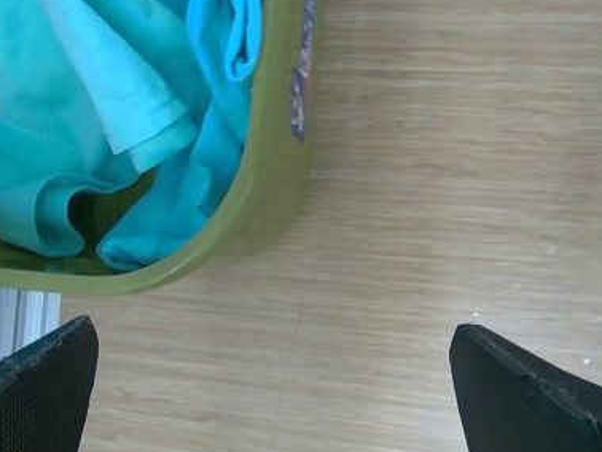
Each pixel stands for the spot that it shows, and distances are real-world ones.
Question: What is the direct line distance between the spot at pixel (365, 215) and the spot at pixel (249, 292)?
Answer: 94 mm

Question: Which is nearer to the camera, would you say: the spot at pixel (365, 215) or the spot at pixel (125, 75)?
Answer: The spot at pixel (125, 75)

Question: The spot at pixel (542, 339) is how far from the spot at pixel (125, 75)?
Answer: 288 mm

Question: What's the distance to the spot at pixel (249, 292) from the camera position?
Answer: 427 mm

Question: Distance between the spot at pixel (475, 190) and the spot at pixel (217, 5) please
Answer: 211 mm

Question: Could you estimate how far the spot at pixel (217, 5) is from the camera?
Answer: 269 mm

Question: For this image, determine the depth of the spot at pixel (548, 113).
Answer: 399 mm

